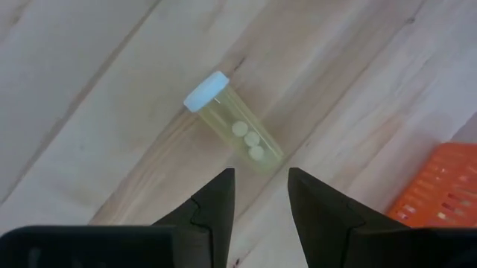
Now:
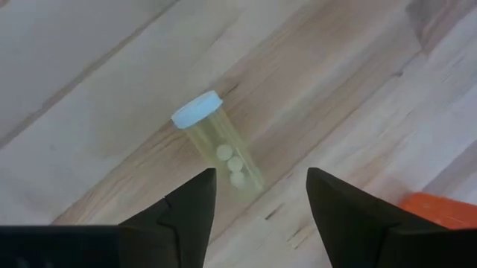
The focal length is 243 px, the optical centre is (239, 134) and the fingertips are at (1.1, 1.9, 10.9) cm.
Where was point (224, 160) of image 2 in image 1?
[241, 136]
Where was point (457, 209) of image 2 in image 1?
out of view
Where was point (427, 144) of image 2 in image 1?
[452, 90]
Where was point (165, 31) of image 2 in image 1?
[165, 18]
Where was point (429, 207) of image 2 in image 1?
[462, 155]
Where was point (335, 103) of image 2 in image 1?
[345, 62]
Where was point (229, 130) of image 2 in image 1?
[241, 107]
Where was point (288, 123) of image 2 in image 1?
[299, 91]
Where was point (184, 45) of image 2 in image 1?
[185, 29]
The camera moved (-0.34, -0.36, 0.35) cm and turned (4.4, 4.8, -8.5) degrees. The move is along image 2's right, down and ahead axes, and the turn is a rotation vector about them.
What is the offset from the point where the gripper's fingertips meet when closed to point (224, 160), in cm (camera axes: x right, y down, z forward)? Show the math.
Match in image 1: (241, 136)
Lens distortion: small
Without the rotation = (241, 136) rotated by (-4.4, -4.8, 8.5) degrees = (219, 153)
Disparity in y = 153 - 160 = -7 px, too small to triangulate
Estimated depth ~ 14.9 cm
Right of the camera = (x - centre x) * depth / focal length = (224 - 239) * 14.9 / 243 = -0.9 cm
Down from the camera = (y - centre y) * depth / focal length = (160 - 134) * 14.9 / 243 = 1.6 cm
Offset = (right, down, depth) - fingertips = (-0.9, 1.6, 14.9) - (1.1, 1.9, 10.9) = (-2.0, -0.3, 4.0) cm
Between the fingers? no
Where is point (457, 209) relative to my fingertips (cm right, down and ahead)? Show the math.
Match in image 1: out of view, so can't triangulate
Estimated depth ~ 16.6 cm
Right of the camera ~ 15.1 cm
Down from the camera ~ 5.2 cm
Offset = (right, down, depth) - fingertips = (15.1, 5.2, 16.6) - (1.1, 1.9, 10.9) = (14.0, 3.3, 5.7) cm
Between the fingers? no
